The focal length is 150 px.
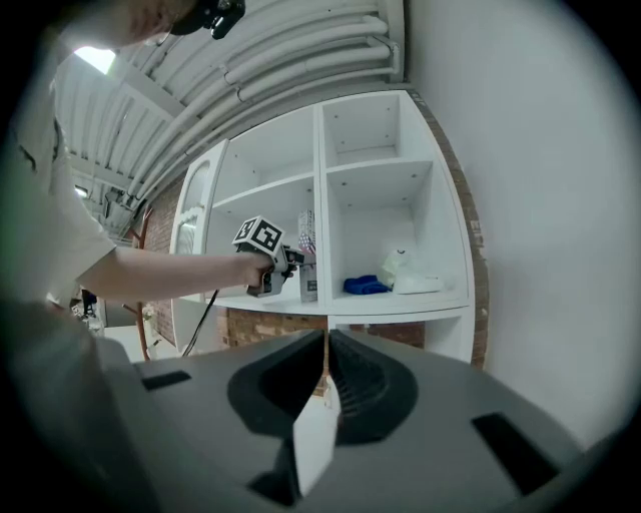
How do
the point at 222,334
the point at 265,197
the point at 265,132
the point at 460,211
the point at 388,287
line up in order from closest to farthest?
the point at 460,211
the point at 388,287
the point at 265,197
the point at 265,132
the point at 222,334

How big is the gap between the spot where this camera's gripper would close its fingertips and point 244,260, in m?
0.23

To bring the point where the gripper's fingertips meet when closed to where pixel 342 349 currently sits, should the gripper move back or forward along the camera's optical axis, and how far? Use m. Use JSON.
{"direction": "back", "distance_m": 0.021}

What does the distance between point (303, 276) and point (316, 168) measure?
27.8 cm

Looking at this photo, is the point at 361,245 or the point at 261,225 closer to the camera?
the point at 261,225

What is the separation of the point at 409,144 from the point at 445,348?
60.0 centimetres

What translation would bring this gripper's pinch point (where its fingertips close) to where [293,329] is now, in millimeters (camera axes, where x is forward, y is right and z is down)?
(524, -128, 283)

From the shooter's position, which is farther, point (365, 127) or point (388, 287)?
point (365, 127)

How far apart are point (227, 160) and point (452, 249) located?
80.5 cm

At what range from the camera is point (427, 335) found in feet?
1.30

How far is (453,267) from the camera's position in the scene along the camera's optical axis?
10.01 inches

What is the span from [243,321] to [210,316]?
18.2 centimetres

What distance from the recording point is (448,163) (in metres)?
0.55

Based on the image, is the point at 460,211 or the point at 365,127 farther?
the point at 365,127

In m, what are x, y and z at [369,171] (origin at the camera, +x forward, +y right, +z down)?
(0.330, 0.110, -0.202)

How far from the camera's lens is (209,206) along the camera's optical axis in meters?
0.44

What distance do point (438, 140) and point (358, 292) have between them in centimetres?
90.7

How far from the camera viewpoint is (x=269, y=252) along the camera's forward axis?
0.29 metres

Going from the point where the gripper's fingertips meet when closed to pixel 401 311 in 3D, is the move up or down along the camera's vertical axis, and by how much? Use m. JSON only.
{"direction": "down", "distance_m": 0.053}

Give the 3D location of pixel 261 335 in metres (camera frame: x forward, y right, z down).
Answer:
(0.670, -0.310, 0.404)

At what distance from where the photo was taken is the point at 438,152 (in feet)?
0.87

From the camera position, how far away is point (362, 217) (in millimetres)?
532

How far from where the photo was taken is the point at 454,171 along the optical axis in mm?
534

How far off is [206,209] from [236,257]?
32.4 centimetres

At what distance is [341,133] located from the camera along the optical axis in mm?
502

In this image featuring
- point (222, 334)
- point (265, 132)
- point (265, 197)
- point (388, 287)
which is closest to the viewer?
point (388, 287)

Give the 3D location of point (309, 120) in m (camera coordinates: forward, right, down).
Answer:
(0.446, -0.051, -0.496)
